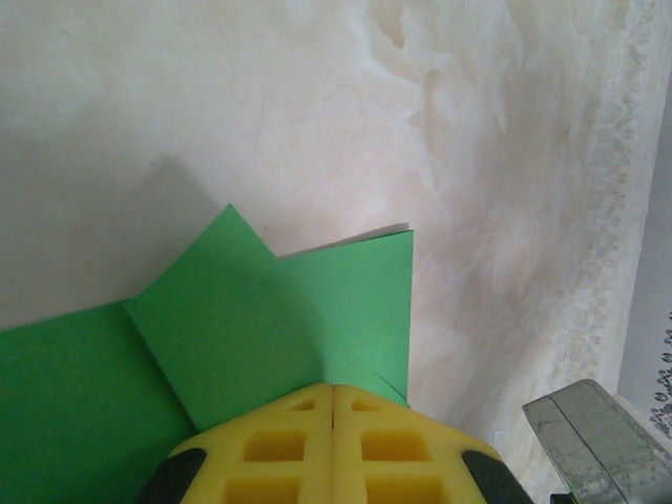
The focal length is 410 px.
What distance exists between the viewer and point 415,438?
70 mm

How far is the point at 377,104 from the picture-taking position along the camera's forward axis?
9.6 cm

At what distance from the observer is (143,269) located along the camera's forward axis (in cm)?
6.2

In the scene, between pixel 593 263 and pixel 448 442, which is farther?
pixel 593 263

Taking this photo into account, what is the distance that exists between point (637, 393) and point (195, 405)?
710mm

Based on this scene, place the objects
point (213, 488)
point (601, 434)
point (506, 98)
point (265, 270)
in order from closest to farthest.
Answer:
point (213, 488)
point (265, 270)
point (601, 434)
point (506, 98)

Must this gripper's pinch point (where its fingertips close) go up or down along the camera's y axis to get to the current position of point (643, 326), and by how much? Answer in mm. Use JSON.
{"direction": "down", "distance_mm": 63}

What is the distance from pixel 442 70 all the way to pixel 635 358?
64.3 centimetres

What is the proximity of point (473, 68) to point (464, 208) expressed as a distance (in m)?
0.043

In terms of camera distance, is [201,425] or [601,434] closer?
[201,425]

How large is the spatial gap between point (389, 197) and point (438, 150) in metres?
0.027

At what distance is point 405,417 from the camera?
75 millimetres

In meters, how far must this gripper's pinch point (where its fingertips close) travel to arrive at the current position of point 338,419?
0.020

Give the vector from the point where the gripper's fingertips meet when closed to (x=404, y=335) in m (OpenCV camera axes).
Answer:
(0.021, -0.011, 0.024)

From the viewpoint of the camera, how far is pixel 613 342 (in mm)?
447

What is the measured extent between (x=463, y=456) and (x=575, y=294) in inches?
10.27

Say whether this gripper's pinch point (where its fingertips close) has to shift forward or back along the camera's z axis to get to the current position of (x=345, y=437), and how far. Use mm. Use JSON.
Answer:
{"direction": "back", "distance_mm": 26}

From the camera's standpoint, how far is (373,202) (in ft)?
0.328

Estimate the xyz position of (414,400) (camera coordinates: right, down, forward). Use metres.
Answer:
(0.027, 0.046, 0.131)

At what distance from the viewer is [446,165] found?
0.124 meters

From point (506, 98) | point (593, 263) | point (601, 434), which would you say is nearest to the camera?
point (601, 434)

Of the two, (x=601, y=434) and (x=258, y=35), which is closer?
(x=258, y=35)

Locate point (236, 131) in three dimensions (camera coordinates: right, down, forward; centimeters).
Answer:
(-1.6, -2.1, 7.0)

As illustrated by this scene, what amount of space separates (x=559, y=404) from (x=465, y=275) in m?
0.048

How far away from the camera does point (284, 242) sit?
3.20 inches

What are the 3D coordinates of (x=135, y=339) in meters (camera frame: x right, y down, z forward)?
(-0.029, 0.013, 0.062)

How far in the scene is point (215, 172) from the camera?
0.224 feet
